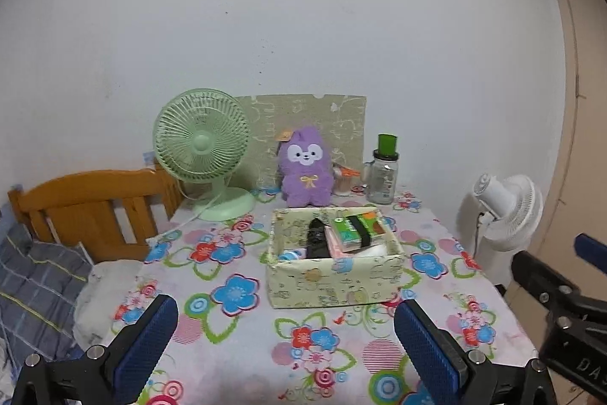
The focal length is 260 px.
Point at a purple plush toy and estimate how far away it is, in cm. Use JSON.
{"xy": [303, 158], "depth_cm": 66.1}
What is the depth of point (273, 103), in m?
0.676
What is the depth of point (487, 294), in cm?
36.7
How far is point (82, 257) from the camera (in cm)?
80.0
